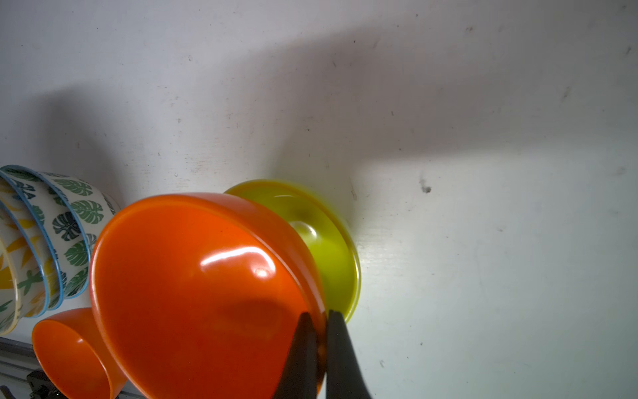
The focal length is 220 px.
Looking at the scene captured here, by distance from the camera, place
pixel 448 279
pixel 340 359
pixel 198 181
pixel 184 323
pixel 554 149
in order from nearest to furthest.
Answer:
pixel 340 359
pixel 184 323
pixel 554 149
pixel 448 279
pixel 198 181

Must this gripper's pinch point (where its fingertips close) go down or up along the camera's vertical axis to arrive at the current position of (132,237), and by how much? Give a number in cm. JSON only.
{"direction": "up", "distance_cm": 3.4}

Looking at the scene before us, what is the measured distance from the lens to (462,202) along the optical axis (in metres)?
0.160

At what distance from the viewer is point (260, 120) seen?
7.09 inches

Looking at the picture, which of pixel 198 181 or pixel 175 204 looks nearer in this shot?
pixel 175 204

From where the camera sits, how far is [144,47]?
0.189 meters

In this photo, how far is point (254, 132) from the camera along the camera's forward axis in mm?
184

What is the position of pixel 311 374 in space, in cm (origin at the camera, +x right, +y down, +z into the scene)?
(-0.2, 4.8, 6.5)

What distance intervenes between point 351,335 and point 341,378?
0.549ft

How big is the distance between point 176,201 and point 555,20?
213mm

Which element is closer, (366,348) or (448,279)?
(448,279)

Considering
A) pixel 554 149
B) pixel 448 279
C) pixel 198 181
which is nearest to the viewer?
pixel 554 149

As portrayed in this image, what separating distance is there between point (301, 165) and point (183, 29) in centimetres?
13.7

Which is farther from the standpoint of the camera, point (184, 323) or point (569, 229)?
point (569, 229)

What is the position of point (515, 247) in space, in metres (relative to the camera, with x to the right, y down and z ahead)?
(0.140, 0.033, 0.158)

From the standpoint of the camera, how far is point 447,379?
0.646 feet

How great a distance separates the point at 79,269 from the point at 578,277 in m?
0.383

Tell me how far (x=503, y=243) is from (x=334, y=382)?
0.530 feet

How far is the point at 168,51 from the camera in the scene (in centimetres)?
18.5

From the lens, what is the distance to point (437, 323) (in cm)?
18.6

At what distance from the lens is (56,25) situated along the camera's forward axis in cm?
20.4

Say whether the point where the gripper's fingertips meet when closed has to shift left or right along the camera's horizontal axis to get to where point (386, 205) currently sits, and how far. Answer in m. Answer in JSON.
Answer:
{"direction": "right", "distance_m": 0.052}

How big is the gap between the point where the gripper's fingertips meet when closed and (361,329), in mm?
132

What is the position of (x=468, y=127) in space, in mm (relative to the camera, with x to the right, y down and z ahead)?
(99, -43, 148)

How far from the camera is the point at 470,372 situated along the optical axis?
190 mm

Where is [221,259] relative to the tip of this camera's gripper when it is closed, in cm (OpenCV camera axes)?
(-5.5, -1.8, 3.0)

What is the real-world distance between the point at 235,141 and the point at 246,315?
5.05 inches
